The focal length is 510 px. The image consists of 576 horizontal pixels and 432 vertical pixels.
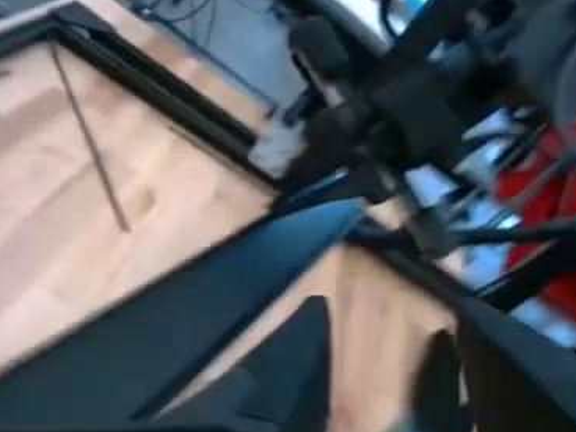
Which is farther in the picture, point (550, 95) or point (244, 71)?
point (244, 71)

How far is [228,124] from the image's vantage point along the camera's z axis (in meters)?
0.748

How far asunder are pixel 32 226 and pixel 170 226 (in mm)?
136

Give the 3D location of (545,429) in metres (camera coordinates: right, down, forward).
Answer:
(0.034, 0.028, 0.062)

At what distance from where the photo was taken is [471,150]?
294 mm

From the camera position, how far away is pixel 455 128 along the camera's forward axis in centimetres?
29.5

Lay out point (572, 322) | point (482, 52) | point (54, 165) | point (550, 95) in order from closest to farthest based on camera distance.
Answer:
point (550, 95) < point (482, 52) < point (54, 165) < point (572, 322)

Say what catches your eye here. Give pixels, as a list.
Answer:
- strip [174, 314]

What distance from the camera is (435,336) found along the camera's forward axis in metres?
0.712

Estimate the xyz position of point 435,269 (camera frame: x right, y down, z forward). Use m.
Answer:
(0.242, 0.087, 0.807)

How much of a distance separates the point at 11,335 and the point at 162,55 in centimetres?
50.2

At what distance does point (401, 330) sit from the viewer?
0.683 meters

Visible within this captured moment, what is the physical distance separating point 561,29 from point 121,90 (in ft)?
1.798

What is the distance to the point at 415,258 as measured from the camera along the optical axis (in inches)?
31.10

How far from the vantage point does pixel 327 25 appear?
336 millimetres

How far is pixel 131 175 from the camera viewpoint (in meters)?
0.593

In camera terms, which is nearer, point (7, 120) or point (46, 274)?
point (46, 274)

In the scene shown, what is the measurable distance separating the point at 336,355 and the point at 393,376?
0.088 m
